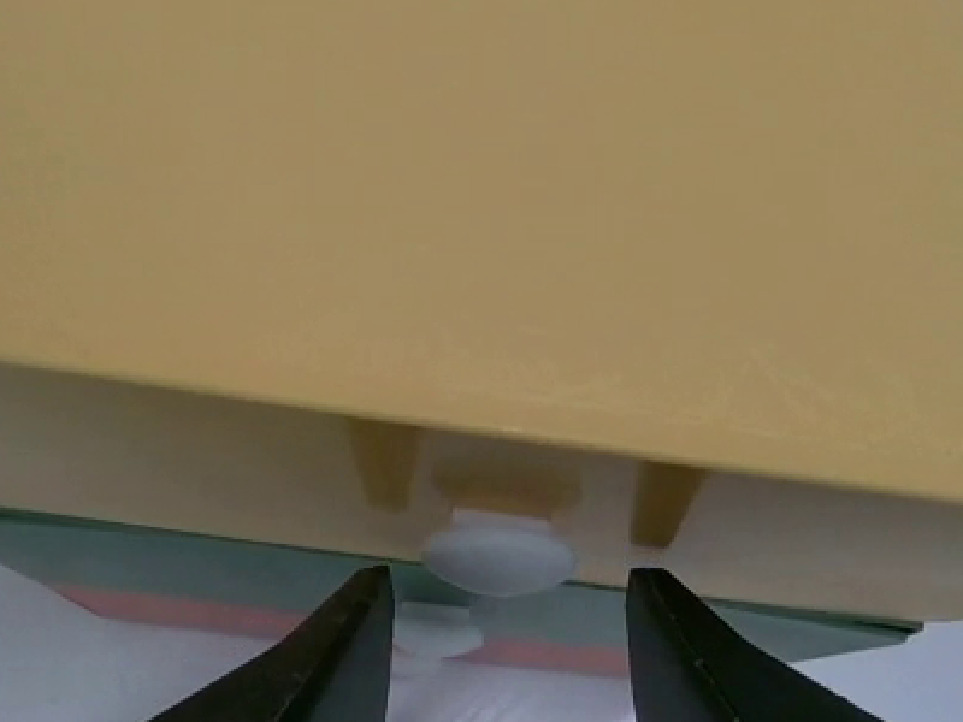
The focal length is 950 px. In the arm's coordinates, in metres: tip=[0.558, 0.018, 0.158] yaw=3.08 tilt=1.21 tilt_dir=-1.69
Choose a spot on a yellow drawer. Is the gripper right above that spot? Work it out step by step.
Yellow drawer: at (730, 217)
Going straight down, the gripper lands at: (506, 590)
Offset right in the image ≈ 0.023 m
Offset up in the image ≈ 0.039 m
Image right, in the arm's axes = (cos(yaw), sin(yaw)) = (cos(3.08), sin(3.08)) = (-0.998, 0.062)
Image up, in the arm's axes = (-sin(yaw), cos(yaw)) = (-0.062, -0.998)
Move = offset right × image right + offset up × image up = 0.023 × (-0.998, 0.062) + 0.039 × (-0.062, -0.998) = (-0.025, -0.037) m
Target = tip + move = (0.558, 0.018) + (-0.025, -0.037) = (0.533, -0.019) m
Distance to move = √((-0.025)² + (-0.037)²) = 0.045 m
Lined up (within 0.02 m)? 0.045 ≥ 0.02, so no
